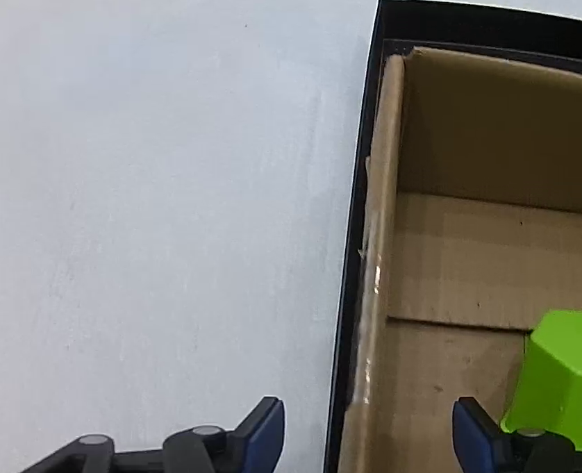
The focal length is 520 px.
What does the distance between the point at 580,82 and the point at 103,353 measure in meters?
0.243

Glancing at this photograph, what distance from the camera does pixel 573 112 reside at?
179 mm

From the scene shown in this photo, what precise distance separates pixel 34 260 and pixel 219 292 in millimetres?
118

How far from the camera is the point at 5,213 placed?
0.294 meters

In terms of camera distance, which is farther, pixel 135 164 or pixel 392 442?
pixel 135 164

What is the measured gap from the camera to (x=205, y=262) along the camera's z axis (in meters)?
0.256

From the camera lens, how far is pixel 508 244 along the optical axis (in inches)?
9.10

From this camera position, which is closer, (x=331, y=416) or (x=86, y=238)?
(x=331, y=416)

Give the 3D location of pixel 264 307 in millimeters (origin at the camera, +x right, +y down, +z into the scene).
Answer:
(-12, 33, 241)

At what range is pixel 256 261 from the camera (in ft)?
0.832

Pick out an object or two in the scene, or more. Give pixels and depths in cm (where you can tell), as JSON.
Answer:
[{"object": "green container", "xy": [581, 378], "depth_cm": 14.7}, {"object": "white worktop", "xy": [133, 135], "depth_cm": 30.6}, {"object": "cardboard box", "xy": [383, 212]}]

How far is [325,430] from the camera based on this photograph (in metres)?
0.210

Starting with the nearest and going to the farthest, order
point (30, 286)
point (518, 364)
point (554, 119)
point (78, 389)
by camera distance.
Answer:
point (554, 119), point (518, 364), point (78, 389), point (30, 286)

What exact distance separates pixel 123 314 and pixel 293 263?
90mm

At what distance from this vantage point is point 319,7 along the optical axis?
34.6cm

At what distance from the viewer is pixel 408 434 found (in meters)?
0.200

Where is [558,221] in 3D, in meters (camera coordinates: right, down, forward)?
(0.132, -0.009, 0.233)

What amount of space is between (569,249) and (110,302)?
23.1cm
